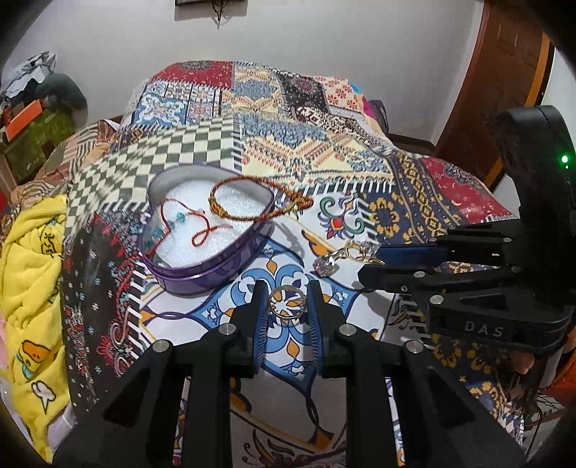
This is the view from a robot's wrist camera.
Operator: What's the depth of the surface at (388, 353) in this frame in centimeters?
Robot: approx. 6.6 centimetres
Operator: What's the distance from my viewpoint to the surface at (108, 217) in centimeters?
Robot: approx. 14.8 centimetres
Operator: Which has the larger distance to the camera, the surface at (166, 115) or the surface at (247, 257)?
Robot: the surface at (166, 115)
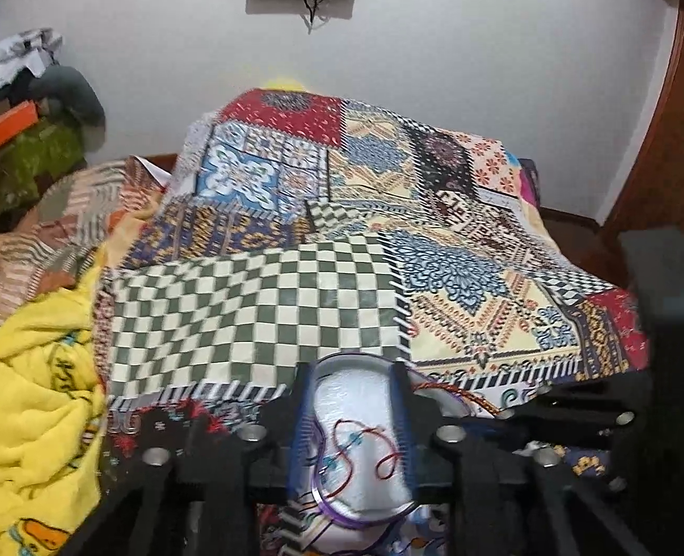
Operator: What's the depth of the surface at (614, 155) in this frame in centimeters?
Robot: approx. 136.8 centimetres
Operator: What's the distance from my viewpoint to the surface at (190, 360) in centimeters?
Robot: approx. 19.4 centimetres
Operator: Which has the larger distance to the camera, the surface at (504, 279) or the surface at (385, 505)?
Robot: the surface at (504, 279)
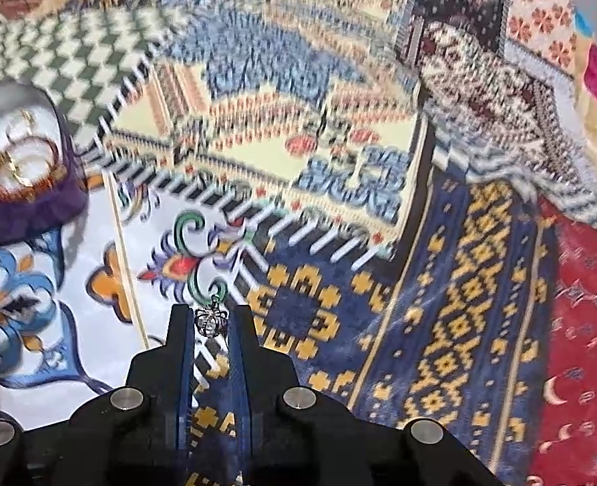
Operator: What's the depth of the surface at (119, 220) in this frame in centimeters?
Robot: approx. 19.0 centimetres
Operator: What's the distance from my viewpoint to the surface at (469, 30) in centimeters?
Robot: approx. 44.9 centimetres
Operator: Which has the larger distance to the camera, the surface at (209, 91) or the surface at (430, 339)?
Robot: the surface at (209, 91)
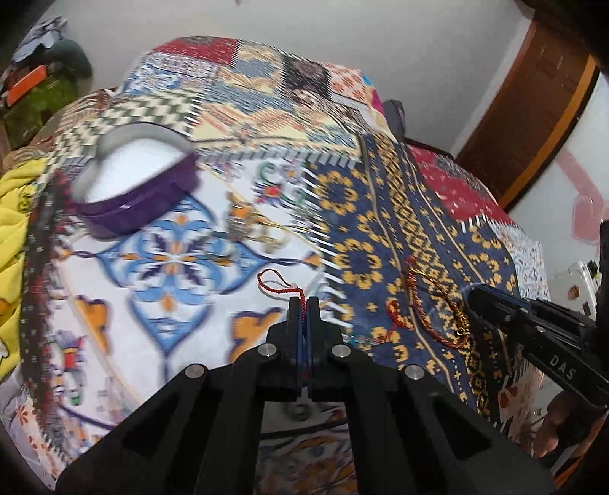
Operator: What's the depth of the surface at (452, 156) in this frame in centimeters?
Robot: approx. 178.7 centimetres
Operator: What's the distance from my viewpoint to the surface at (454, 232) in centimeters?
Robot: approx. 19.8 centimetres
Operator: Which has the larger distance to the camera, the surface at (405, 230) or the surface at (473, 90)?
Robot: the surface at (473, 90)
